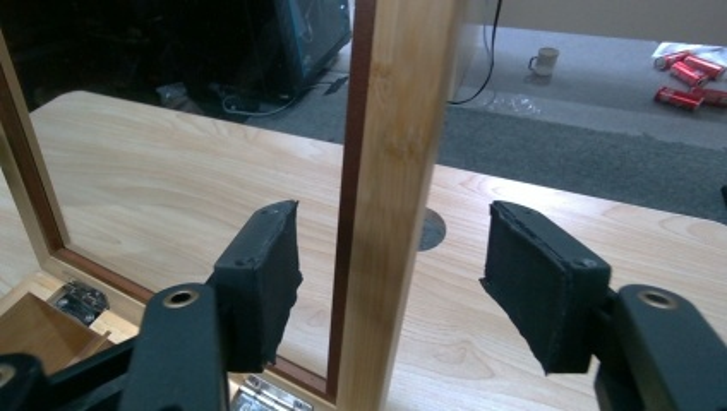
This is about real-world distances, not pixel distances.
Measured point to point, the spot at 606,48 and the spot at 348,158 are 2.24m apart.
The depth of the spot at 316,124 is 1.54m.
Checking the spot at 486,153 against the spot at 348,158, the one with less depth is the spot at 348,158.
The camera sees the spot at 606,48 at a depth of 1.83m.
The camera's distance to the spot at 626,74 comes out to 1.66m.
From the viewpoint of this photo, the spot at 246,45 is 1.36m away.
